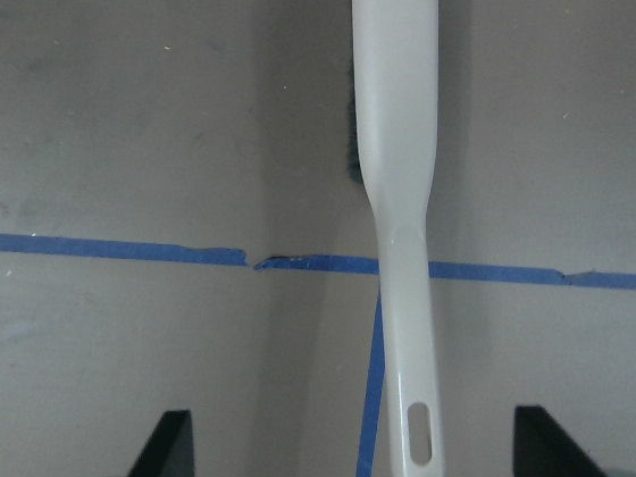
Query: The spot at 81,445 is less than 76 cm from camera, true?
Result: Yes
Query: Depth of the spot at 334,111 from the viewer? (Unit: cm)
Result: 28.9 cm
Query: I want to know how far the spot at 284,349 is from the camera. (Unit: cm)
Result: 31.7 cm
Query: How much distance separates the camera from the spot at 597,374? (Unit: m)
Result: 0.338 m
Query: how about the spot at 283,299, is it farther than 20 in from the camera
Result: No
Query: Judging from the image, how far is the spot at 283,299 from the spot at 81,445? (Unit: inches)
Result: 6.0 in
